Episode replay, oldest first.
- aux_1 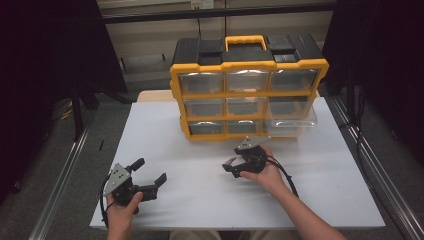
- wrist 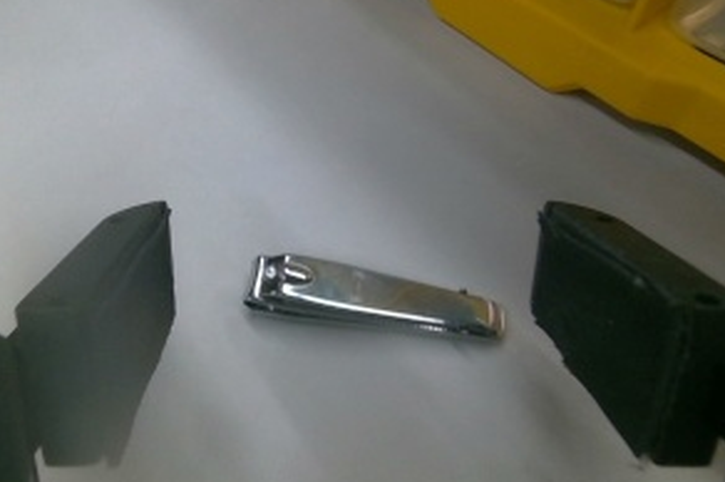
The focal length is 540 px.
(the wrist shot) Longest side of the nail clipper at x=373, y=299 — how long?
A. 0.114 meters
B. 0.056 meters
B

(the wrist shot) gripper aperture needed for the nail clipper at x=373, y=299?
0.010 meters.

